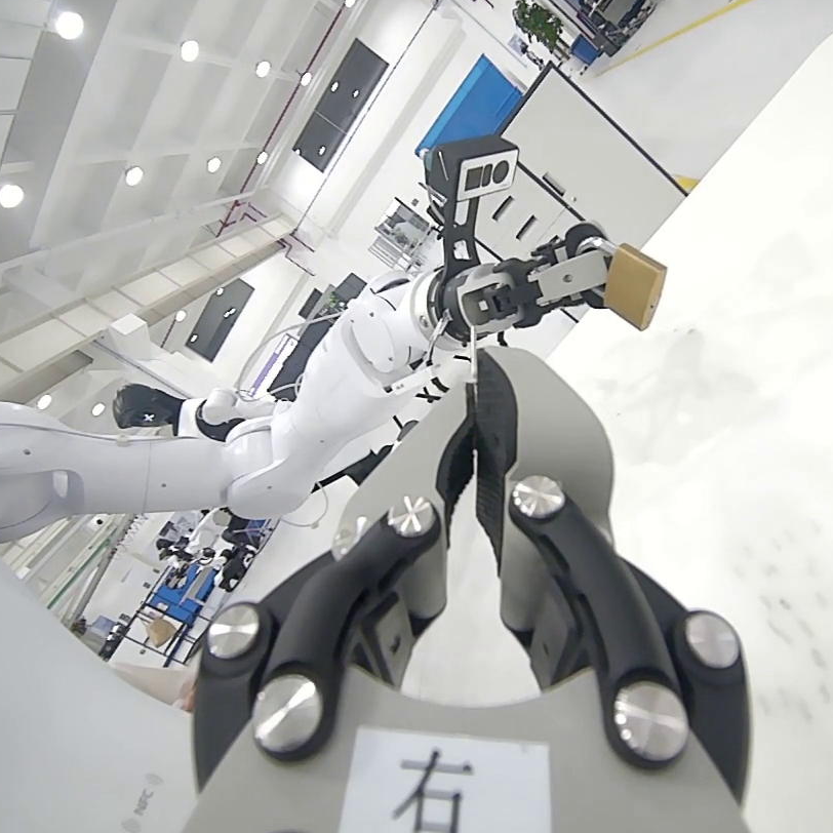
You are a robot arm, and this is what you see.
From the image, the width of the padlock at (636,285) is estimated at 3.4 centimeters.
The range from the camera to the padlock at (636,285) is 29.2 centimeters.
